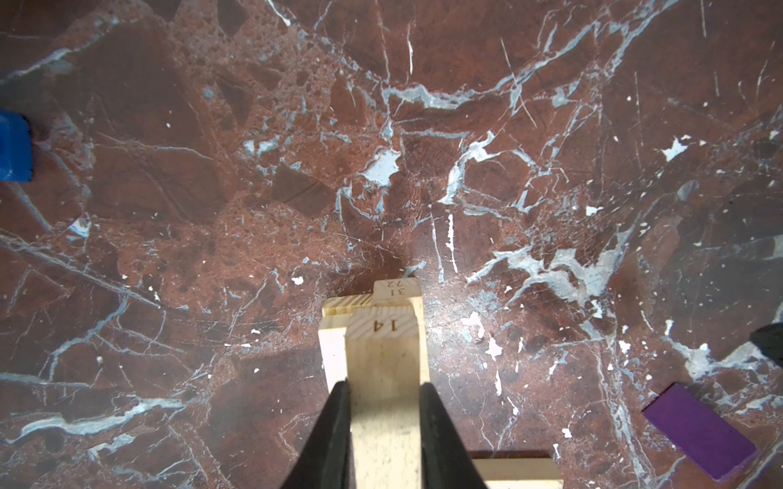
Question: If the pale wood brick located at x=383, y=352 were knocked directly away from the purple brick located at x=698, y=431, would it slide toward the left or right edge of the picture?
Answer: Left

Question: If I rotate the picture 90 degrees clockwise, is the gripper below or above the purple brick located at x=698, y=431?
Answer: Above

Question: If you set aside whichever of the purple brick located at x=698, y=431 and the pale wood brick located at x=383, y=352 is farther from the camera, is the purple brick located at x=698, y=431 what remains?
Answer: No

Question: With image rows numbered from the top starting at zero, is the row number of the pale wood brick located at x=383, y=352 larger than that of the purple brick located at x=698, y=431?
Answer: No

